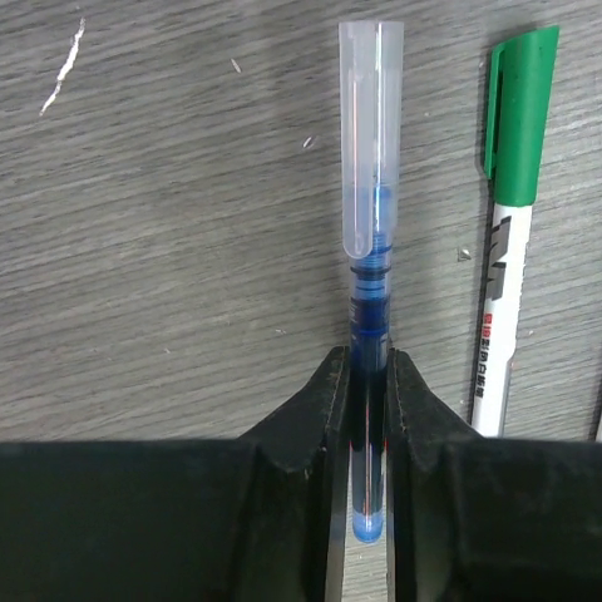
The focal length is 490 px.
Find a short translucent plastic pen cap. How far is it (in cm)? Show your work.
Position in the image: (369, 43)
Endpoints: (341, 139), (398, 139)
Size in the image = 398 - 341 = 57 px
True size ≈ 1.1 cm
Distance from the camera = focal length · true size / size in the image = 490 · 1.1 / 57 = 9.5 cm
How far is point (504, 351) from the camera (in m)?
0.146
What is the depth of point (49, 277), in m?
0.141
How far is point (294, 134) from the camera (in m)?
0.128
